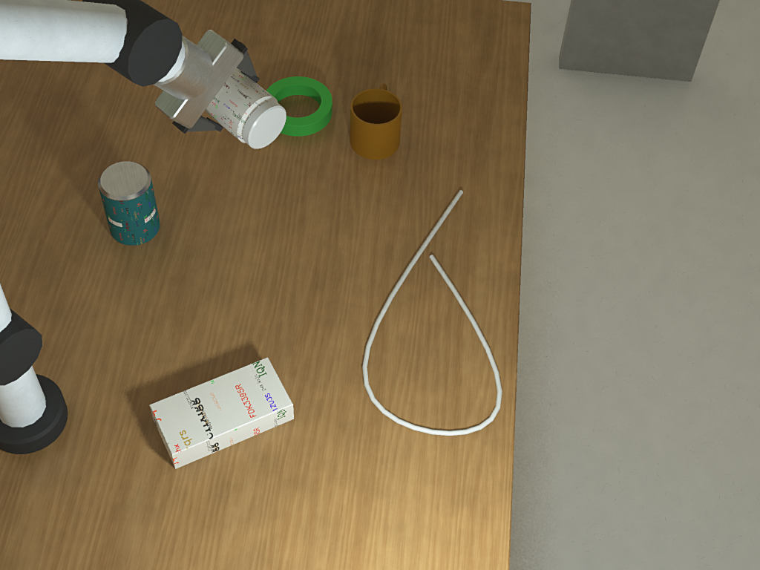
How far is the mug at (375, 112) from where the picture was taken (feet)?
5.8

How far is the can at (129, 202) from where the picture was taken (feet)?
5.1

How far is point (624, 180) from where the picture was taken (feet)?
9.4

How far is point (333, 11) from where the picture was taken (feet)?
6.4

